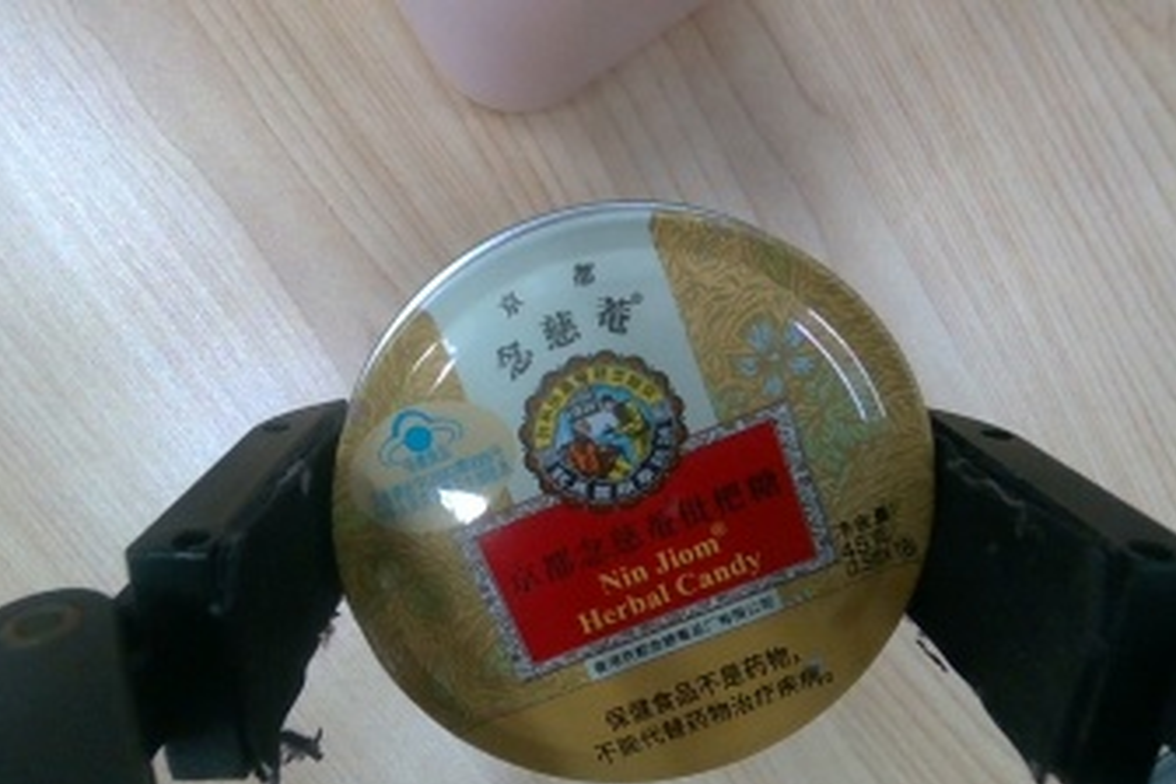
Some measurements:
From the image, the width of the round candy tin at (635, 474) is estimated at 7 cm.
